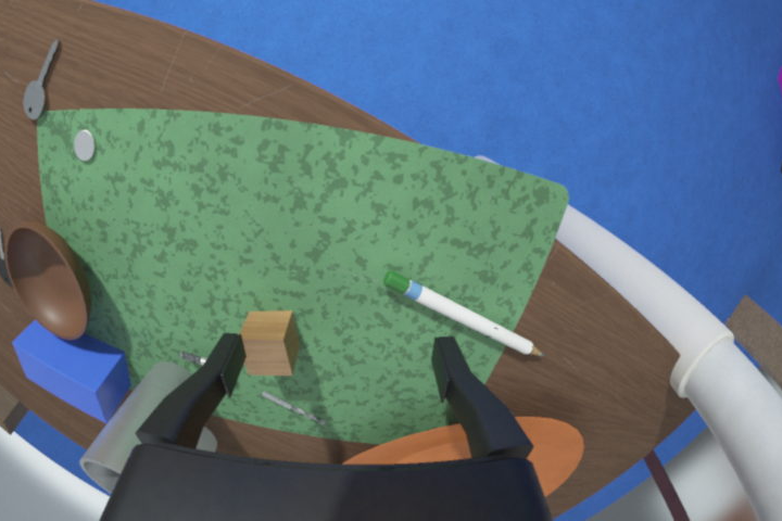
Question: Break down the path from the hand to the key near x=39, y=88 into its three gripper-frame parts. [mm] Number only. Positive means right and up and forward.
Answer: (-193, 139, 50)

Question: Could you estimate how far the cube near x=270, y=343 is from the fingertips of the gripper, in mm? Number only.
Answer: 51

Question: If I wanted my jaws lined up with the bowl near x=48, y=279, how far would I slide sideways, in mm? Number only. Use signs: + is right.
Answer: -236

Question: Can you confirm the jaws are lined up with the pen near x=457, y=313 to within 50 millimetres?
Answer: no

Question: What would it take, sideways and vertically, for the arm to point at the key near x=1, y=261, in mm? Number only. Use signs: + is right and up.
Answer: (-312, 15)

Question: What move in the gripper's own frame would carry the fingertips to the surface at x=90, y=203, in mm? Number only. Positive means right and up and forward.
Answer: (-161, 56, 55)

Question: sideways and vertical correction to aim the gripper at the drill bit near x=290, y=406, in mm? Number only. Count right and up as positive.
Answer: (-41, -103)

